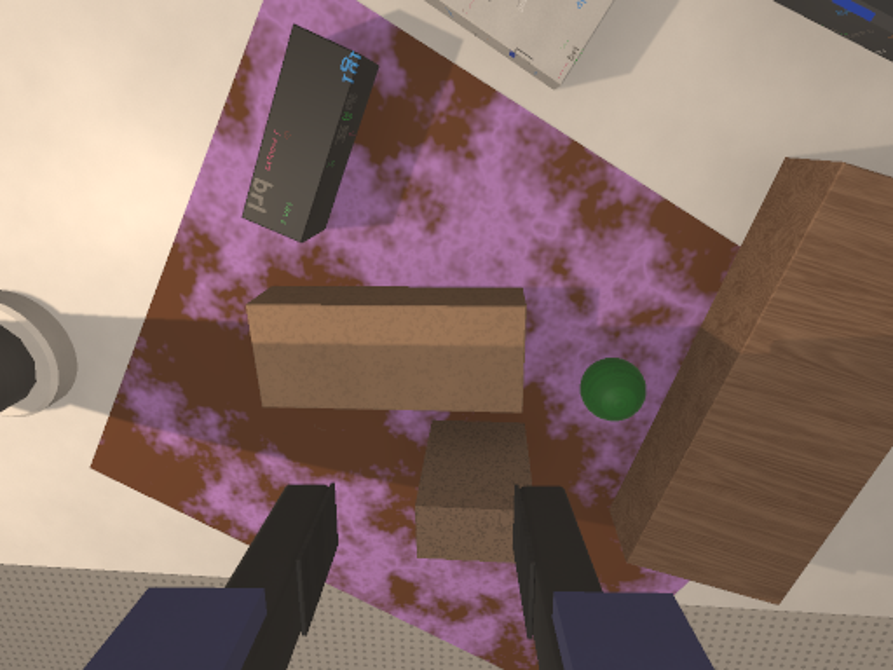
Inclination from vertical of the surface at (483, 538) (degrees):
90 degrees
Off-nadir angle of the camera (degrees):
22 degrees
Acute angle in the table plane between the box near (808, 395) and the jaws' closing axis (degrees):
74 degrees
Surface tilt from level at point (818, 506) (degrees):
0 degrees
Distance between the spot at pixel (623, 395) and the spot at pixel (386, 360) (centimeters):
14.2 centimetres
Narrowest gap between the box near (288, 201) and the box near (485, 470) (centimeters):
14.8 centimetres
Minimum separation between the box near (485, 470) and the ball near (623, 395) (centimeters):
4.4 centimetres
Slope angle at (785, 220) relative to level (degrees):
90 degrees
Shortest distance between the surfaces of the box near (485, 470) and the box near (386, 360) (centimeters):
2.9 centimetres
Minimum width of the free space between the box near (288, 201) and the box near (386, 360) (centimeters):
3.6 centimetres
